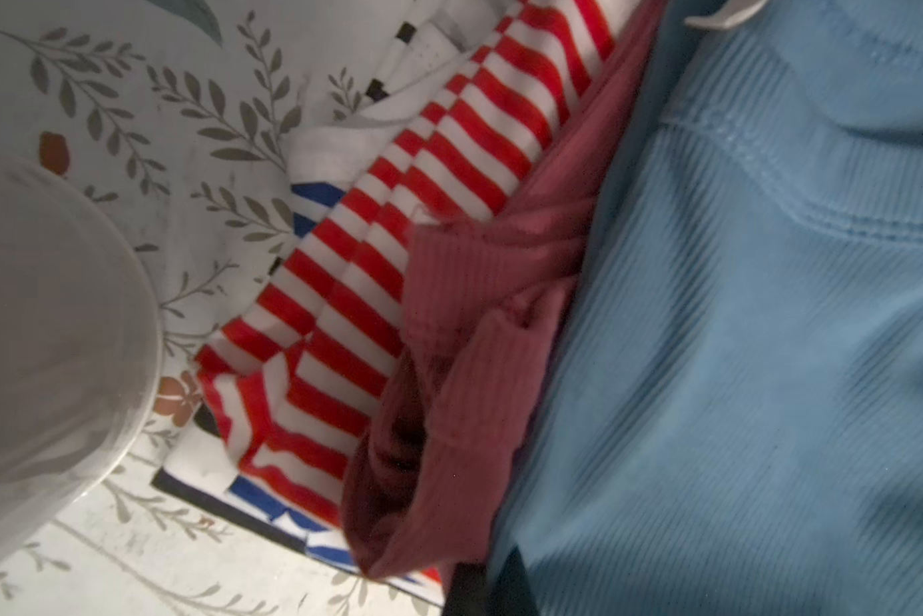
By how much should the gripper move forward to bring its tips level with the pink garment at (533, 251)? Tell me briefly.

2.3 cm or so.

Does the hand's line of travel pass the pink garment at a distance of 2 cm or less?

Nope

